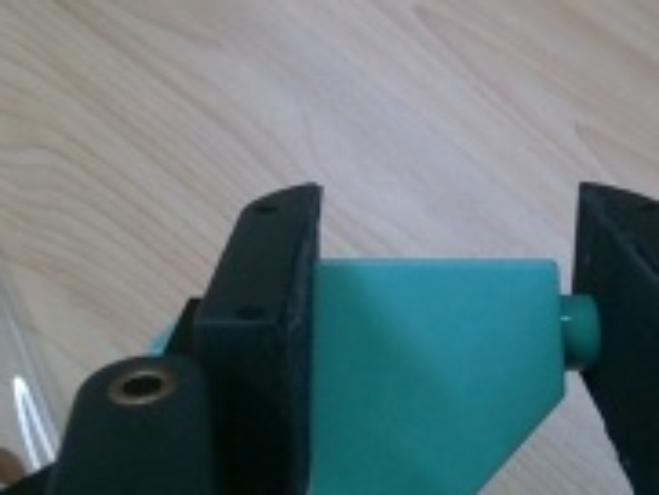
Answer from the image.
Prompt: how far away is pixel 165,212 from the teal block at 431,416
Response: The estimated distance from pixel 165,212 to the teal block at 431,416 is 18.1 cm.

Prompt: Camera distance of the teal block at 431,416?
Response: The range from the camera to the teal block at 431,416 is 9.3 cm.

Prompt: Could you estimate how far pixel 311,12 is from the camera?
Response: Pixel 311,12 has a depth from the camera of 29.1 cm.

